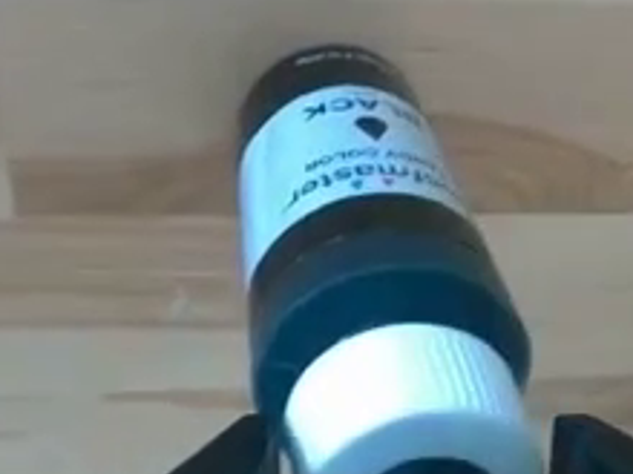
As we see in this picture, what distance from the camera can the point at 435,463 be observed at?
91mm

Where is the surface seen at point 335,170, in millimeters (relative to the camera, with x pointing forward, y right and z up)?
(125, 3, 9)

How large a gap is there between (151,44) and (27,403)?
0.086 m

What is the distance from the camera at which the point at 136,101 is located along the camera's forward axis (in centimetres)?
17.2

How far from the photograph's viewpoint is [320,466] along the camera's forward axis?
9.3cm

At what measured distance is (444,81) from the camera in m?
0.175

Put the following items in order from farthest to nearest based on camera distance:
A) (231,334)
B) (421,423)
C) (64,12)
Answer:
(231,334) > (64,12) > (421,423)

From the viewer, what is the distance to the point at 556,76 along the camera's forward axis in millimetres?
176

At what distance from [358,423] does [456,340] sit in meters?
0.016

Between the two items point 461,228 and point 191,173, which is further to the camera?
point 191,173

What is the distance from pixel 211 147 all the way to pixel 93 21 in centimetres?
3.0

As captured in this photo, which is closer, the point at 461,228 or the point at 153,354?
the point at 461,228

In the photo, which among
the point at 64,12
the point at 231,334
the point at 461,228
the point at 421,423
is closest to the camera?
the point at 421,423

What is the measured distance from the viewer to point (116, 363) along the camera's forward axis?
20.1 cm

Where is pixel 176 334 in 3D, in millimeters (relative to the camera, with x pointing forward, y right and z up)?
(199, -29, -21)

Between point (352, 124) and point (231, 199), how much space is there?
0.052 m

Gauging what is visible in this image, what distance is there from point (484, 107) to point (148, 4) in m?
0.064

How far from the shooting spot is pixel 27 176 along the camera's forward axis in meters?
0.177

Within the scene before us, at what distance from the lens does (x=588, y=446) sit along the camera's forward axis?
0.092m

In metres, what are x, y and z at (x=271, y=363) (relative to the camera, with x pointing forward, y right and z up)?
(0.105, -0.005, -0.014)

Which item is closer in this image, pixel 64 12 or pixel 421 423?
pixel 421 423

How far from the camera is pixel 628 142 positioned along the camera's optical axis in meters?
0.185
